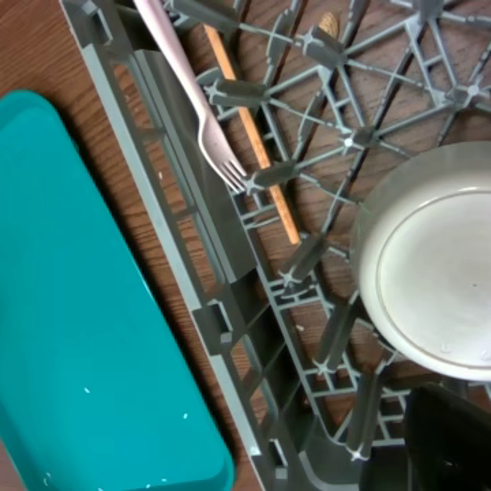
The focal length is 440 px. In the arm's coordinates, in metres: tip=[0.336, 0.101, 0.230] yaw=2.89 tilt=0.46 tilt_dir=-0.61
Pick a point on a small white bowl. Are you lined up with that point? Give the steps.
Small white bowl: at (484, 257)
Spot straight below the gripper: (346, 211)
Gap right in the picture ~ 0.069 m
Gap up in the picture ~ 0.003 m
Picture right, in the arm's axes = (cos(yaw), sin(yaw)) = (cos(2.89), sin(2.89)) = (-0.969, 0.249)
Picture up, in the arm's axes = (-sin(yaw), cos(yaw)) = (-0.249, -0.969)
Move = gap right * picture right + gap up * picture up = 0.069 * (-0.969, 0.249) + 0.003 * (-0.249, -0.969) = (-0.068, 0.014) m
Target = tip + move = (0.336, 0.101) + (-0.068, 0.014) = (0.268, 0.115) m
Length of the move = sqrt((-0.068)**2 + 0.014**2) = 0.069 m
Lined up (within 0.02 m)? 0.069 >= 0.02, so no
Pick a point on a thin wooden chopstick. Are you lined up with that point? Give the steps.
Thin wooden chopstick: at (216, 40)
Spot straight below the gripper: (346, 211)
Gap right in the picture ~ -0.085 m
Gap up in the picture ~ 0.108 m
Picture right, in the arm's axes = (cos(yaw), sin(yaw)) = (cos(2.89), sin(2.89)) = (-0.969, 0.249)
Picture up, in the arm's axes = (-sin(yaw), cos(yaw)) = (-0.249, -0.969)
Move = gap right * picture right + gap up * picture up = -0.085 * (-0.969, 0.249) + 0.108 * (-0.249, -0.969) = (0.055, -0.126) m
Target = tip + move = (0.336, 0.101) + (0.055, -0.126) = (0.391, -0.025) m
Length of the move = sqrt(0.055**2 + (-0.126)**2) = 0.137 m
Lined up (within 0.02 m)? 0.137 >= 0.02, so no
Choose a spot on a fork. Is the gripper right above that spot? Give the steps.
Fork: at (216, 147)
Spot straight below the gripper: (346, 211)
Gap right in the picture ~ -0.087 m
Gap up in the picture ~ 0.041 m
Picture right, in the arm's axes = (cos(yaw), sin(yaw)) = (cos(2.89), sin(2.89)) = (-0.969, 0.249)
Picture up, in the arm's axes = (-sin(yaw), cos(yaw)) = (-0.249, -0.969)
Move = gap right * picture right + gap up * picture up = -0.087 * (-0.969, 0.249) + 0.041 * (-0.249, -0.969) = (0.074, -0.061) m
Target = tip + move = (0.336, 0.101) + (0.074, -0.061) = (0.410, 0.040) m
Length of the move = sqrt(0.074**2 + (-0.061)**2) = 0.096 m
Lined up (within 0.02 m)? 0.096 >= 0.02, so no
